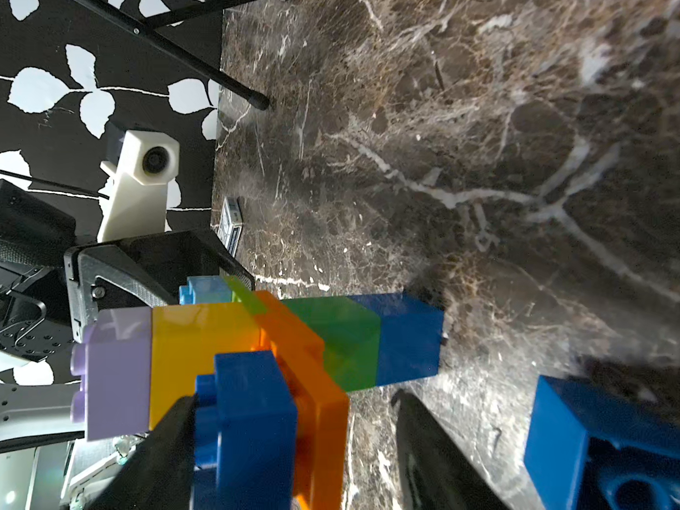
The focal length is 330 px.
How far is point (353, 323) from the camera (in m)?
0.148
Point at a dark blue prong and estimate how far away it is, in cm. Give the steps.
Location: (248, 420)
Edge pixels: (196, 430), (296, 430)
Size in the image = 296 - 196 = 100 px
Actual size: about 2.5 cm
Distance from the camera = focal length * actual size / size in the image = 330 * 2.5 / 100 = 8.2 cm
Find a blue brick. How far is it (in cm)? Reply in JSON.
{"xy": [628, 451], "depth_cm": 9.2}
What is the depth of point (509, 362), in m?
0.137
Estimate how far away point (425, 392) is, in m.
0.177
